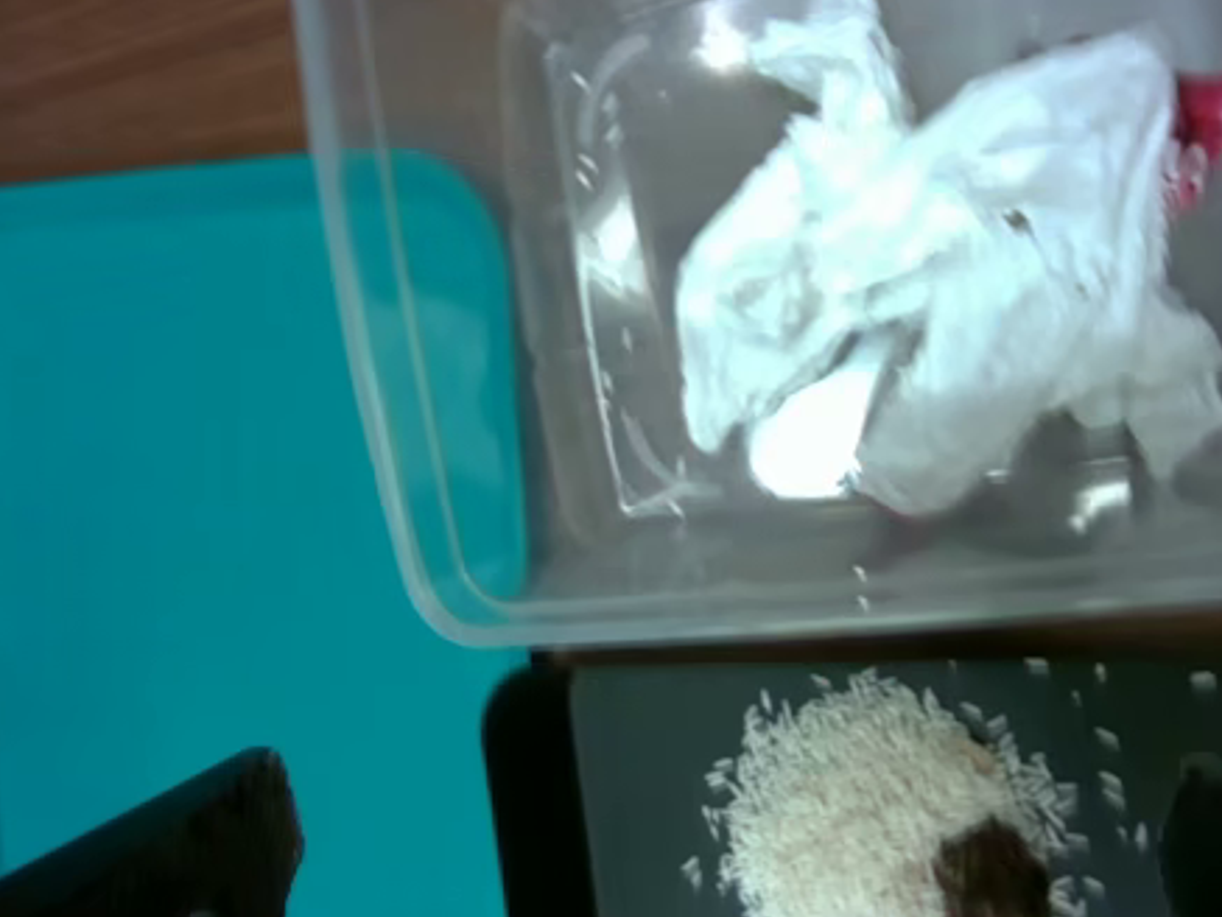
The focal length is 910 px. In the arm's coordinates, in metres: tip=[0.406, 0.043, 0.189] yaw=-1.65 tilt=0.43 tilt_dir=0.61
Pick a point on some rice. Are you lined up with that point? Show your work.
Rice: pixel (859, 781)
Going straight down, the gripper lands at: (902, 524)
Offset right in the picture ≈ -0.011 m
Offset up in the picture ≈ -0.085 m
Picture right, in the arm's axes = (cos(yaw), sin(yaw)) = (cos(-1.65), sin(-1.65)) = (-0.079, -0.997)
Picture up, in the arm's axes = (-sin(yaw), cos(yaw)) = (0.997, -0.079)
Move = offset right * picture right + offset up * picture up = -0.011 * (-0.079, -0.997) + (-0.085) * (0.997, -0.079) = (-0.084, 0.018) m
Target = tip + move = (0.406, 0.043) + (-0.084, 0.018) = (0.322, 0.061) m
Length of the move = sqrt((-0.084)^2 + 0.018^2) = 0.086 m
Lined up (within 0.02 m)? 0.086 >= 0.02, so no
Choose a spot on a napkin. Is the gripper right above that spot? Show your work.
Napkin: pixel (960, 250)
Going straight down, the gripper lands at: (902, 524)
Offset right in the picture ≈ 0.017 m
Offset up in the picture ≈ 0.076 m
Picture right, in the arm's axes = (cos(yaw), sin(yaw)) = (cos(-1.65), sin(-1.65)) = (-0.079, -0.997)
Picture up, in the arm's axes = (-sin(yaw), cos(yaw)) = (0.997, -0.079)
Move = offset right * picture right + offset up * picture up = 0.017 * (-0.079, -0.997) + 0.076 * (0.997, -0.079) = (0.074, -0.023) m
Target = tip + move = (0.406, 0.043) + (0.074, -0.023) = (0.480, 0.020) m
Length of the move = sqrt(0.074^2 + (-0.023)^2) = 0.077 m
Lined up (within 0.02 m)? 0.077 >= 0.02, so no
